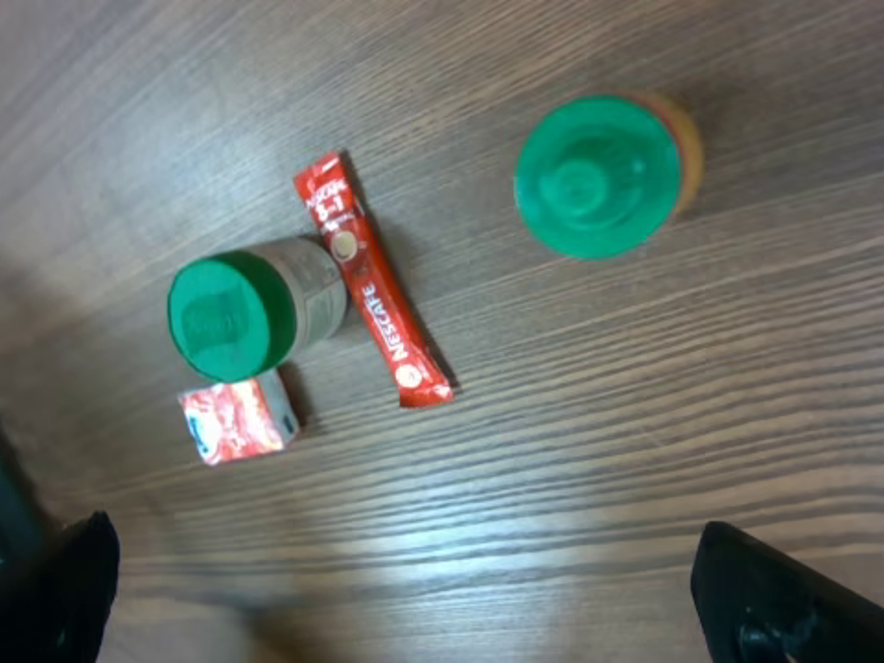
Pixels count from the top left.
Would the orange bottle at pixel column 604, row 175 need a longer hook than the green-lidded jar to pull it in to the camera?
no
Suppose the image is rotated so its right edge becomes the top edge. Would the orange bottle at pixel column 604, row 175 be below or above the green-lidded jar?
above
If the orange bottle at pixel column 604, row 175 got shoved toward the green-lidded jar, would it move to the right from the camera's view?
no
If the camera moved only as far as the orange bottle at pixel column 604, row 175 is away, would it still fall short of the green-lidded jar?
yes
